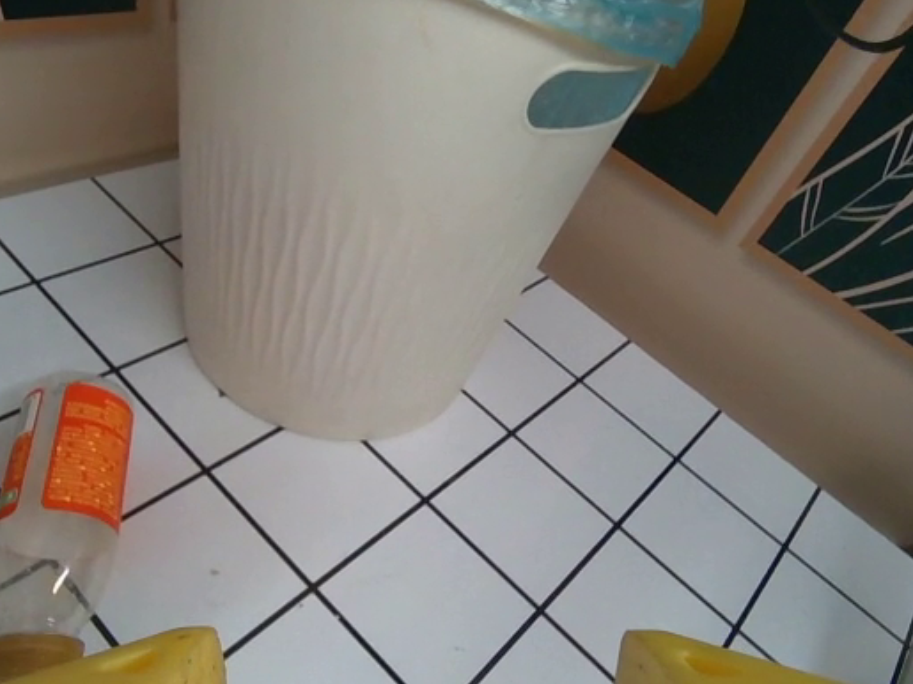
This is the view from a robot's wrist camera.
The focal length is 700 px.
Prompt: Is the orange-labelled bottle located at (62, 484) in the direction the gripper goes when it moves left in the camera image?
(A) yes (B) no
Response: (A)

Prompt: Would shoving the orange-labelled bottle located at (62, 484) leftward bring it closer to the middle of the picture?
(A) no (B) yes
Response: (A)

